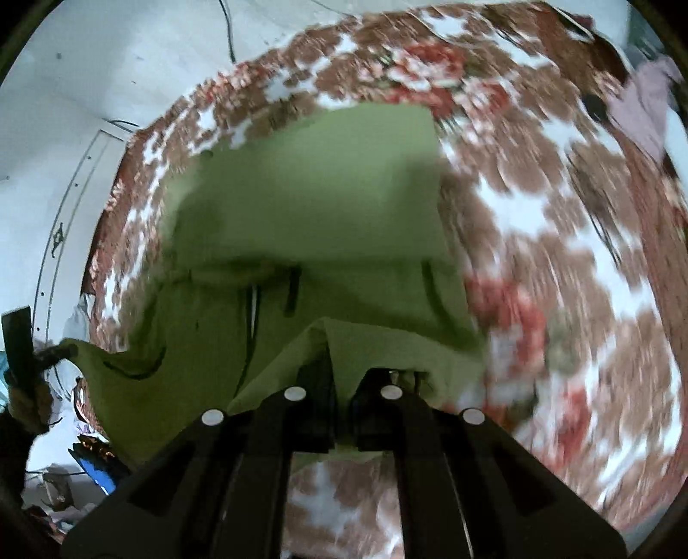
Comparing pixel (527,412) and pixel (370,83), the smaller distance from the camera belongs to pixel (527,412).
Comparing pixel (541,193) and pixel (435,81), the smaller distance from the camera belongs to pixel (541,193).
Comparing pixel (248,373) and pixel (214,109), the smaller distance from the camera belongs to pixel (248,373).
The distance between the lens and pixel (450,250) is 0.326 m.
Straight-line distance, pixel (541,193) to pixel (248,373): 0.512 m.
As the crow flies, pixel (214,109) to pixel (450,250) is 0.772 m.
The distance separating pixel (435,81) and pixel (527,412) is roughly 0.606 m.
